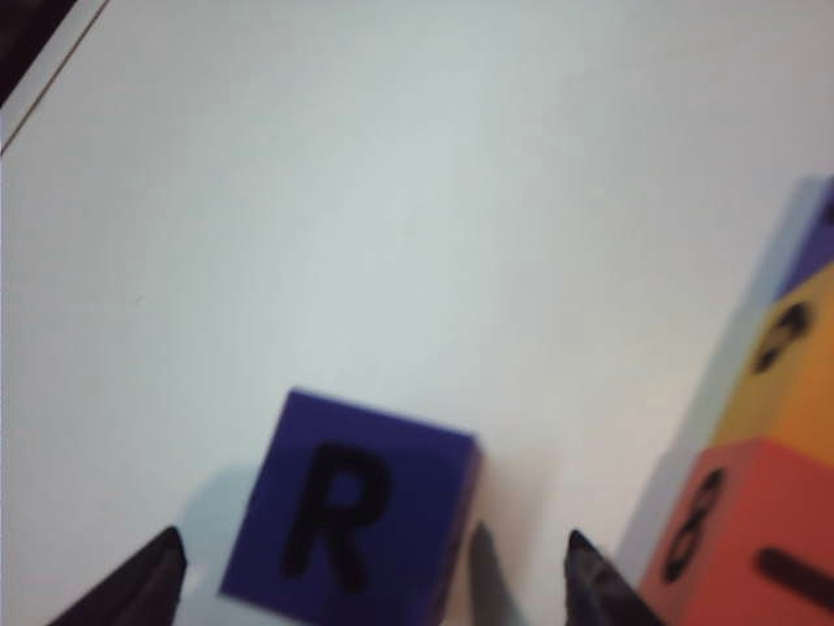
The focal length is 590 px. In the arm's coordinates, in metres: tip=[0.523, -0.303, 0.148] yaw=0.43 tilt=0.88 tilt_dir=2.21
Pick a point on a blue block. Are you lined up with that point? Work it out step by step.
Blue block: at (352, 528)
Spot straight below the gripper: (434, 545)
Gap right in the image ≈ -0.019 m
Gap up in the image ≈ 0.003 m
Image right, in the arm's axes = (cos(yaw), sin(yaw)) = (cos(0.43), sin(0.43)) = (0.909, 0.417)
Image up, in the arm's axes = (-sin(yaw), cos(yaw)) = (-0.417, 0.909)
Move = gap right × image right + gap up × image up = -0.019 × (0.909, 0.417) + 0.003 × (-0.417, 0.909) = (-0.019, -0.005) m
Goal = tip + move = (0.523, -0.303) + (-0.019, -0.005) = (0.504, -0.308) m
Distance to move = √((-0.019)² + (-0.005)²) = 0.01965 m
Lined up (within 0.02 m)? 0.01965 < 0.02, so yes
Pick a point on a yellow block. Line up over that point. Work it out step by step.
Yellow block: at (783, 398)
Spot straight below the gripper: (434, 545)
Gap right in the image ≈ 0.080 m
Gap up in the image ≈ 0.033 m
Image right, in the arm's axes = (cos(yaw), sin(yaw)) = (cos(0.43), sin(0.43)) = (0.909, 0.417)
Image up, in the arm's axes = (-sin(yaw), cos(yaw)) = (-0.417, 0.909)
Move = gap right × image right + gap up × image up = 0.080 × (0.909, 0.417) + 0.033 × (-0.417, 0.909) = (0.059, 0.063) m
Goal = tip + move = (0.523, -0.303) + (0.059, 0.063) = (0.582, -0.240) m
Distance to move = √(0.059² + 0.063²) = 0.086 m
Lined up before the move (within 0.02 m)? 0.086 ≥ 0.02, so no
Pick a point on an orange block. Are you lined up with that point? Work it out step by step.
Orange block: at (743, 557)
Spot straight below the gripper: (434, 545)
Gap right in the image ≈ 0.067 m
Gap up in the image ≈ -0.001 m
Image right, in the arm's axes = (cos(yaw), sin(yaw)) = (cos(0.43), sin(0.43)) = (0.909, 0.417)
Image up, in the arm's axes = (-sin(yaw), cos(yaw)) = (-0.417, 0.909)
Move = gap right × image right + gap up × image up = 0.067 × (0.909, 0.417) + (-0.001) × (-0.417, 0.909) = (0.061, 0.027) m
Goal = tip + move = (0.523, -0.303) + (0.061, 0.027) = (0.584, -0.276) m
Distance to move = √(0.061² + 0.027²) = 0.067 m
Lined up (within 0.02 m)? 0.067 ≥ 0.02, so no
